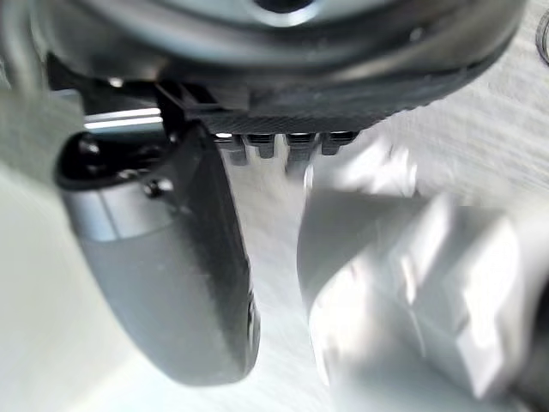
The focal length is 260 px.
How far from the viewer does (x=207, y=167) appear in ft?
0.201

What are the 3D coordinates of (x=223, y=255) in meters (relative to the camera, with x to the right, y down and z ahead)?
(-0.014, 0.012, 0.067)

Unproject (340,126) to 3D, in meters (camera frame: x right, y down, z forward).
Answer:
(0.020, -0.028, 0.087)

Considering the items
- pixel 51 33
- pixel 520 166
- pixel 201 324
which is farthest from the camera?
pixel 520 166

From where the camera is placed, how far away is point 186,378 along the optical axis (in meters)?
0.072

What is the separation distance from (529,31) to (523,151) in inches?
9.13

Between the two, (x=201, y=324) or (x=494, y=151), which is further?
(x=494, y=151)

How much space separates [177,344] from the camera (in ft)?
0.213

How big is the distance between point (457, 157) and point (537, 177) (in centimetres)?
16.0

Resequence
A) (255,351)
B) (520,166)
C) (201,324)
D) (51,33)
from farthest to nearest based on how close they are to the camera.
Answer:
(520,166) → (255,351) → (201,324) → (51,33)

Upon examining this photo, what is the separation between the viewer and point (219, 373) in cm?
7.5

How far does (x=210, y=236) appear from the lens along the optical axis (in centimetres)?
6.1

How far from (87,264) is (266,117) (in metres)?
0.057

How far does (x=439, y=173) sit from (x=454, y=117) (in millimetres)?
115

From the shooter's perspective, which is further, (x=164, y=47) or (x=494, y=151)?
(x=494, y=151)

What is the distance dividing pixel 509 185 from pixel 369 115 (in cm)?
63.2

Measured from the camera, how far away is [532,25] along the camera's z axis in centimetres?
48.3

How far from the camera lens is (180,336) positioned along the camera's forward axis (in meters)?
0.064

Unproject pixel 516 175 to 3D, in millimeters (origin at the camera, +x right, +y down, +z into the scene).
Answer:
(479, -70, 520)

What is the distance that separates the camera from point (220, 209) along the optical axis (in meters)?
0.065

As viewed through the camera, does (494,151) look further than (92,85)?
Yes

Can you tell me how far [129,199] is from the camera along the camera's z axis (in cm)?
4.7

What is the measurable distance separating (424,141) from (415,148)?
22 millimetres
